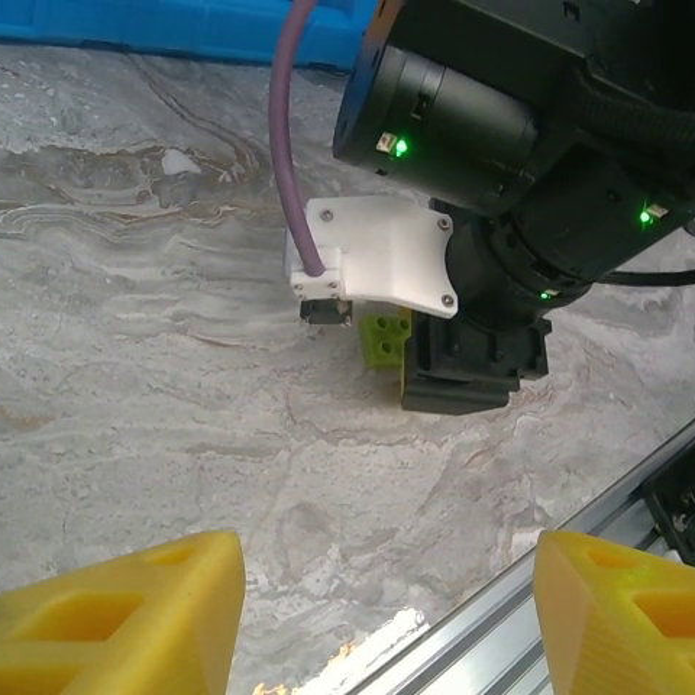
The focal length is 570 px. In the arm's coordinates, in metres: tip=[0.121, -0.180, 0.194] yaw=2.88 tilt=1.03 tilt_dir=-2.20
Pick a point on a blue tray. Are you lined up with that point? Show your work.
Blue tray: pixel (217, 29)
Where the gripper would land, going straight down: (160, 612)
Gap right in the image ≈ -0.032 m (as if seen from straight overhead; perspective puts the point's pixel right of the landing spot)
Gap up in the image ≈ 0.305 m
Image right, in the arm's axes = (cos(yaw), sin(yaw)) = (cos(2.88), sin(2.88)) = (-0.966, 0.259)
Image up, in the arm's axes = (-sin(yaw), cos(yaw)) = (-0.259, -0.966)
Move = gap right × image right + gap up × image up = -0.032 × (-0.966, 0.259) + 0.305 × (-0.259, -0.966) = (-0.048, -0.303) m
Goal = tip + move = (0.121, -0.180) + (-0.048, -0.303) = (0.073, -0.483) m
Length of the move = √((-0.048)² + (-0.303)²) = 0.307 m
Lined up (within 0.02 m)? 0.307 ≥ 0.02, so no
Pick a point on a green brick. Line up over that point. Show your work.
Green brick: pixel (384, 333)
Where the gripper would land, going straight down: (160, 612)
Gap right in the image ≈ 0.101 m
Gap up in the image ≈ 0.156 m
Image right, in the arm's axes = (cos(yaw), sin(yaw)) = (cos(2.88), sin(2.88)) = (-0.966, 0.259)
Image up, in the arm's axes = (-sin(yaw), cos(yaw)) = (-0.259, -0.966)
Move = gap right × image right + gap up × image up = 0.101 × (-0.966, 0.259) + 0.156 × (-0.259, -0.966) = (-0.138, -0.125) m
Goal = tip + move = (0.121, -0.180) + (-0.138, -0.125) = (-0.017, -0.305) m
Length of the move = √((-0.138)² + (-0.125)²) = 0.186 m
Lined up to begin with (within 0.02 m)? 0.186 ≥ 0.02, so no
